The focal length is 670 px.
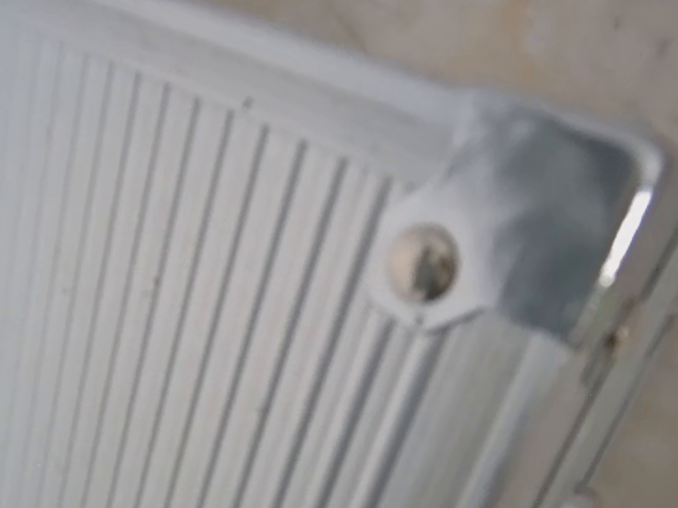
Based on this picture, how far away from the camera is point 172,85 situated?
80 mm

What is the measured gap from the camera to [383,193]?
6.6 centimetres

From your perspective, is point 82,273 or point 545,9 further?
point 545,9

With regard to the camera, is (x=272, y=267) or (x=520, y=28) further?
(x=520, y=28)

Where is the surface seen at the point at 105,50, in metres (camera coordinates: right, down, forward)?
(-0.029, -0.023, 0.086)

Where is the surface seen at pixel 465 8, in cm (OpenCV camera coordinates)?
(2.1, -3.7, 12.3)

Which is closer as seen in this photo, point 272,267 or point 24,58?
point 272,267

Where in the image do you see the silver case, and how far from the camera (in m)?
(69, 371), 0.090 m

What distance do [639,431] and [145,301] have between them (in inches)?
3.06

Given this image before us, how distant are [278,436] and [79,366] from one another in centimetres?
3.4

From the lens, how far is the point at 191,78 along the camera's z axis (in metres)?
0.08

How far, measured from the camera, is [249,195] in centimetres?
7.4

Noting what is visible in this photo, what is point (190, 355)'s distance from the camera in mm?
78

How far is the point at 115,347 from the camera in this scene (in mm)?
85

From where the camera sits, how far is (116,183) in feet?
0.28

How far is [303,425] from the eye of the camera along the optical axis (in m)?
0.07

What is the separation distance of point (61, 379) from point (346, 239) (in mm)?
49
